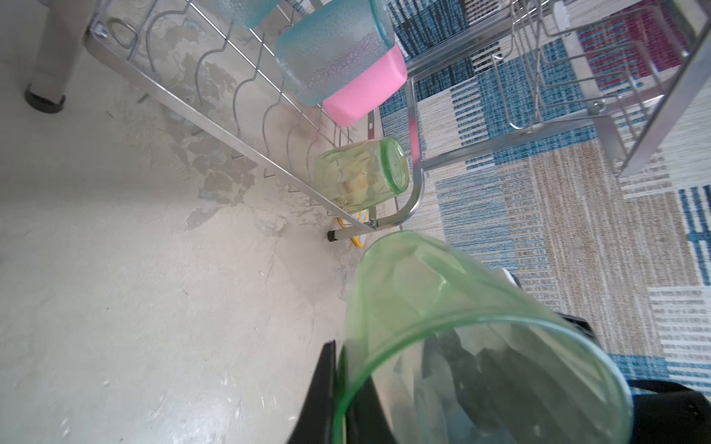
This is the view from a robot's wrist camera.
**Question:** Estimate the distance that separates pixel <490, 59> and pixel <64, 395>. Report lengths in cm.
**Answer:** 81.9 cm.

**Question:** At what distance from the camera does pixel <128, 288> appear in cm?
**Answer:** 17.8 cm.

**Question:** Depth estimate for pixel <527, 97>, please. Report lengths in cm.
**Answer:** 55.6 cm.

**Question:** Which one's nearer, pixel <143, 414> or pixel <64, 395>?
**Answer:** Pixel <64, 395>.

